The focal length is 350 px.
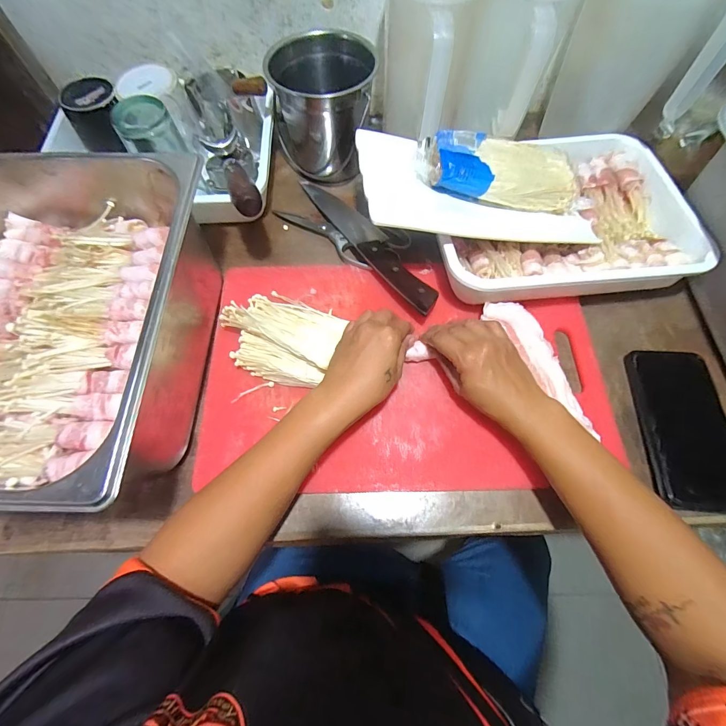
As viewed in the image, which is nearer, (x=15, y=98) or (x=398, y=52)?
(x=398, y=52)

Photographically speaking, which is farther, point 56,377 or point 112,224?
point 112,224

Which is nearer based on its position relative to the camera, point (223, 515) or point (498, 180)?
point (223, 515)

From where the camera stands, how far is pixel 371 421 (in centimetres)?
37.7

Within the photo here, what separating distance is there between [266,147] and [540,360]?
0.43 metres

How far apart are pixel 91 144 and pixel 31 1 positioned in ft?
0.50

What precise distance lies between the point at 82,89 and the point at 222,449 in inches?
20.16

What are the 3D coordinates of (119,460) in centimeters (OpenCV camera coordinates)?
(-16.3, 6.5, 23.6)

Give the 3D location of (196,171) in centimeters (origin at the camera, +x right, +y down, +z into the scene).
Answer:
(-15.6, -17.9, 33.1)

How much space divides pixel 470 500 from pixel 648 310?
31.6 cm

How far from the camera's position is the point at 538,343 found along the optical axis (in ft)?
1.27

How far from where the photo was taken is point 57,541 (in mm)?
350

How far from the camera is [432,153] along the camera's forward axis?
0.40 metres

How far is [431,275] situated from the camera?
44.4 centimetres

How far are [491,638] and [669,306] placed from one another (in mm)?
448

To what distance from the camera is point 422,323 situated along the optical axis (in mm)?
420

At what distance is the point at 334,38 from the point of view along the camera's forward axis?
426mm

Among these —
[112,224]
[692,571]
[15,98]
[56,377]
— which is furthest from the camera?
[15,98]

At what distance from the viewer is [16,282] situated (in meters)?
0.36

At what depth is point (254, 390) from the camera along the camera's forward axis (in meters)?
0.39

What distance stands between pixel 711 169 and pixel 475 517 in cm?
46.6

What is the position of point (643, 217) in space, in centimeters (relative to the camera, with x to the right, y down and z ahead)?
(35.5, -18.4, 44.6)

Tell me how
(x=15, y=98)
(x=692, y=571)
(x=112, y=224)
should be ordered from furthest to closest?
(x=15, y=98)
(x=112, y=224)
(x=692, y=571)
